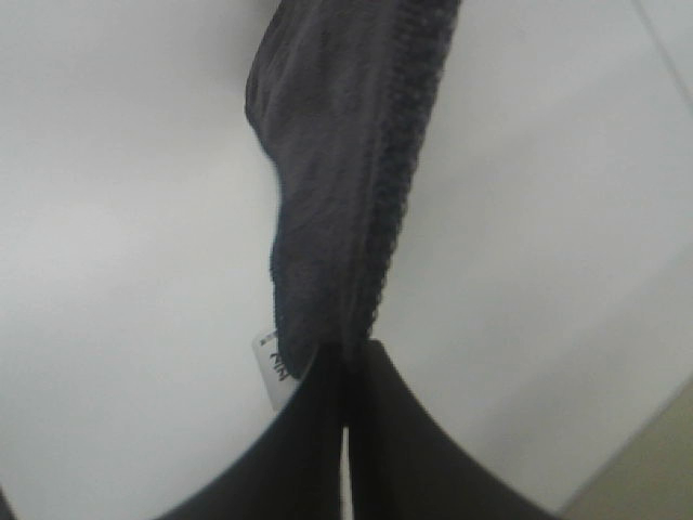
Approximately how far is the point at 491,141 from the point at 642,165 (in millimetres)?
135

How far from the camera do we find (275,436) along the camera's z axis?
0.261 ft

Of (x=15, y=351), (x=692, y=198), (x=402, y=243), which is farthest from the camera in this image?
(x=692, y=198)

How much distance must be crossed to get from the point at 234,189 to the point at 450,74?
17.4 centimetres

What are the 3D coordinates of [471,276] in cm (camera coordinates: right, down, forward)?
(8.6, 2.4, 37.4)

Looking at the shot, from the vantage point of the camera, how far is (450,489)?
66 millimetres

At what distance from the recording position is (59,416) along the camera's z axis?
0.292 metres

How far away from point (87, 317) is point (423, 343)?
0.204 meters

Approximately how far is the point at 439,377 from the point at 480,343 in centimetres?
3.8

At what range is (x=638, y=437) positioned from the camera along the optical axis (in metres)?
0.405

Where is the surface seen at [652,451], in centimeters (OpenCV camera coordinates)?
(21.4, 14.7, 38.3)

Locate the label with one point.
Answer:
(274, 367)

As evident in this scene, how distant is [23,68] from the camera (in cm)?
31.3

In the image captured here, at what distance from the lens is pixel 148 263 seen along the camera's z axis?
0.314 m

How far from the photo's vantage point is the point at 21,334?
0.291 meters

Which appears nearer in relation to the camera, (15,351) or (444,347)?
(15,351)

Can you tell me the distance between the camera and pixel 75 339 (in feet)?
0.978

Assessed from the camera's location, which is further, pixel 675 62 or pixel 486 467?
pixel 675 62
